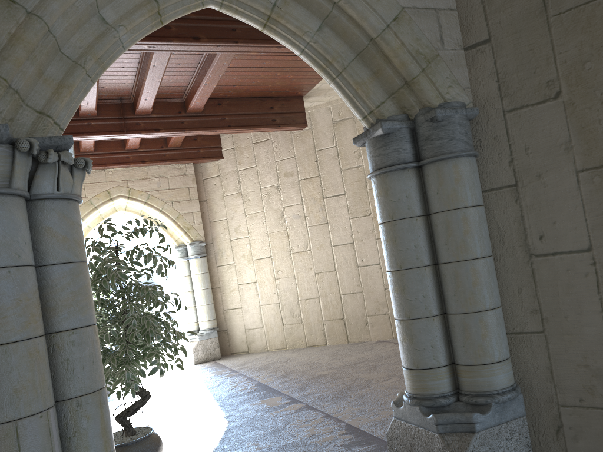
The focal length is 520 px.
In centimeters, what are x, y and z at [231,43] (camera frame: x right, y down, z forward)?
(-54, -160, 404)

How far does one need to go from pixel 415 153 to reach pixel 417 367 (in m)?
0.99

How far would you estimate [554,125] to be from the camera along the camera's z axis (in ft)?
7.45

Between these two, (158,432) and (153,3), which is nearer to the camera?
(153,3)

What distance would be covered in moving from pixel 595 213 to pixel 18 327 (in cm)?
223

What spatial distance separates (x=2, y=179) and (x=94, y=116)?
14.8 ft

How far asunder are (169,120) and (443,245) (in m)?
4.56

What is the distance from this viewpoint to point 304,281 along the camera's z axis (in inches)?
292

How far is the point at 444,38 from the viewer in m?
2.39

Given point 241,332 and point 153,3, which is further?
point 241,332

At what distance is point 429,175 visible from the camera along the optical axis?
237 cm

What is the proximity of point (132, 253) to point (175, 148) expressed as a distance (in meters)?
4.82

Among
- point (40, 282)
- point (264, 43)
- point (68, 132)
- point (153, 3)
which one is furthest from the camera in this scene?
point (68, 132)

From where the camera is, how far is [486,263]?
2.32 metres

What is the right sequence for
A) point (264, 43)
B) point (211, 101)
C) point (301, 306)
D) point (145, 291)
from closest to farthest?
1. point (145, 291)
2. point (264, 43)
3. point (211, 101)
4. point (301, 306)

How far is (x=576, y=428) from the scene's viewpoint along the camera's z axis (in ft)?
7.57

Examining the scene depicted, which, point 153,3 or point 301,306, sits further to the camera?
point 301,306

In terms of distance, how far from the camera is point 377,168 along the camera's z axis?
2458 millimetres

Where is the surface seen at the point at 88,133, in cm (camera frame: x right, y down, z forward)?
(-234, -128, 572)

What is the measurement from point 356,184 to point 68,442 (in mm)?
5758

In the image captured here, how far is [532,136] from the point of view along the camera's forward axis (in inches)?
91.8

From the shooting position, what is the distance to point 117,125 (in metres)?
5.86

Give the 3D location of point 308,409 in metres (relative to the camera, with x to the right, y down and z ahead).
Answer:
(0.05, 1.29, 4.20)
